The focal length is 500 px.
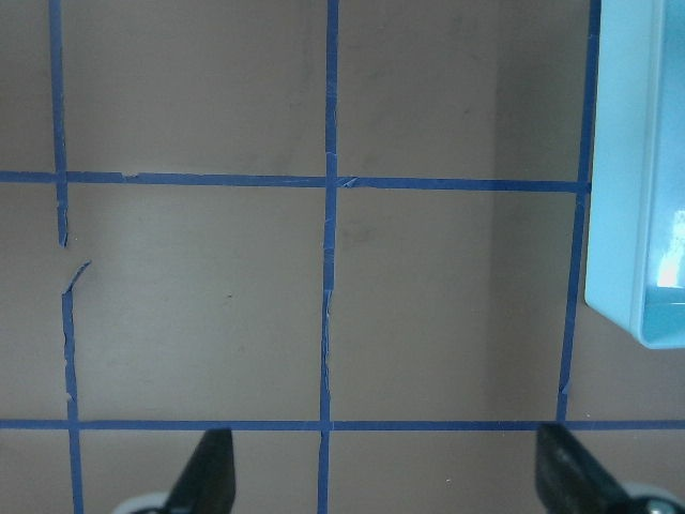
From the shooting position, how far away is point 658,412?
507 millimetres

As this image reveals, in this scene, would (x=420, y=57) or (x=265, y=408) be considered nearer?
(x=420, y=57)

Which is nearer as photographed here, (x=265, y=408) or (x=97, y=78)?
(x=97, y=78)

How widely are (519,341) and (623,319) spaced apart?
0.322 feet

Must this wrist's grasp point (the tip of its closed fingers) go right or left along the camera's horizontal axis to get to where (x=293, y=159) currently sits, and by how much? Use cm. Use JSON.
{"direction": "left", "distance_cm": 5.9}

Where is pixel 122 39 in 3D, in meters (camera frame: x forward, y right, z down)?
(0.437, -0.196, -0.192)

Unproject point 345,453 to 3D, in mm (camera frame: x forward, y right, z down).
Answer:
(501, 0, 197)

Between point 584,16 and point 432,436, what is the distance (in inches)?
16.61

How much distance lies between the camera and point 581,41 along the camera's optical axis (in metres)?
0.452

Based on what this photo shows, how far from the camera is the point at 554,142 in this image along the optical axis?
18.27 inches

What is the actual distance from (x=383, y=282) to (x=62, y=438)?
1.150ft

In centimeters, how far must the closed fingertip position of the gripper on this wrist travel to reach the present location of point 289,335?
32.8

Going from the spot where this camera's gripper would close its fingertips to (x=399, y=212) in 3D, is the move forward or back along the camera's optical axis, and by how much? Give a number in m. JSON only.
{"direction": "forward", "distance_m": 0.308}

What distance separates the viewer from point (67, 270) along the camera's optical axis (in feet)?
1.523

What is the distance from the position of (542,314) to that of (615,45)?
250mm

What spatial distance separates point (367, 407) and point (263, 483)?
131mm

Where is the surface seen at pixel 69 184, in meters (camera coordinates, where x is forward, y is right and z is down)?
(0.453, -0.252, -0.066)

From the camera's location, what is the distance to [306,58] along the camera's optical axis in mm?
445

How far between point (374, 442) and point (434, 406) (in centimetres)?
7.1

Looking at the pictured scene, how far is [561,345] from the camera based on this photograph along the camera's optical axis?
0.493 m

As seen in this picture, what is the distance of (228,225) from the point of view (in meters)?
0.464

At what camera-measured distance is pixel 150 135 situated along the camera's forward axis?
450mm

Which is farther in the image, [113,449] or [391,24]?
[113,449]

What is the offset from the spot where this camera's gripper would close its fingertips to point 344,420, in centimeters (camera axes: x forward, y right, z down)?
(33.5, -1.2, 10.5)

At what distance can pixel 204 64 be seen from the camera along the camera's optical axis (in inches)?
17.44
